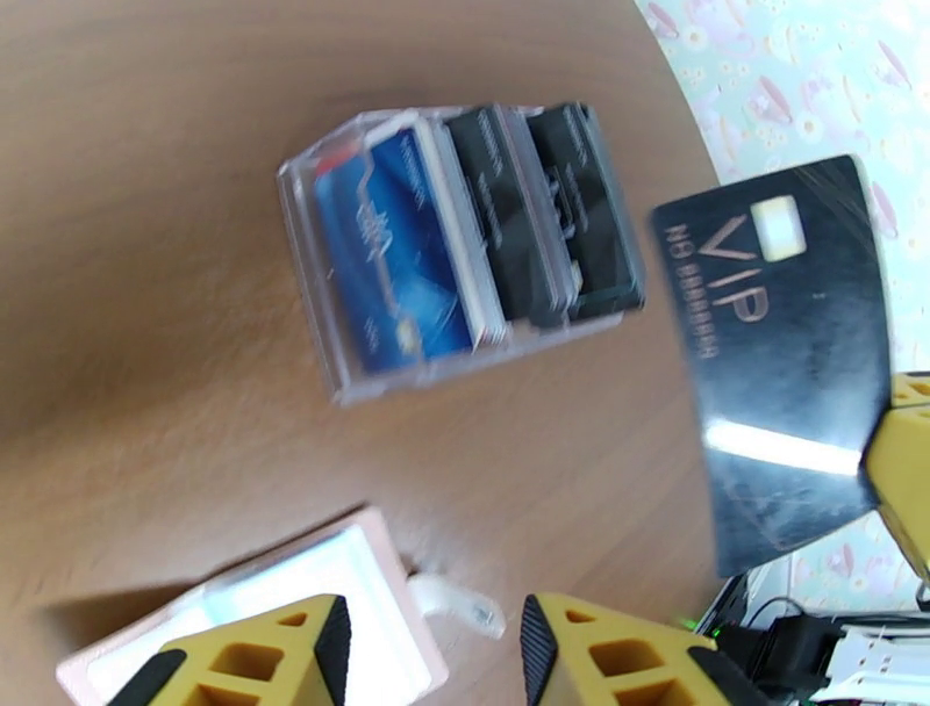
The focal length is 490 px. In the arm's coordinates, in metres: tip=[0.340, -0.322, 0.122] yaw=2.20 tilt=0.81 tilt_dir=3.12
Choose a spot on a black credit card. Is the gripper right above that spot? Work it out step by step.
Black credit card: at (599, 231)
Going straight down, the gripper lands at: (297, 516)
Gap right in the image ≈ 0.097 m
Gap up in the image ≈ 0.116 m
Image right, in the arm's axes = (cos(yaw), sin(yaw)) = (cos(2.20), sin(2.20)) = (-0.589, 0.808)
Image up, in the arm's axes = (-sin(yaw), cos(yaw)) = (-0.808, -0.589)
Move = gap right × image right + gap up × image up = 0.097 × (-0.589, 0.808) + 0.116 × (-0.808, -0.589) = (-0.151, 0.010) m
Goal = tip + move = (0.340, -0.322) + (-0.151, 0.010) = (0.189, -0.312) m
Distance to move = √((-0.151)² + 0.010²) = 0.151 m
Lined up (within 0.02 m)? 0.151 ≥ 0.02, so no
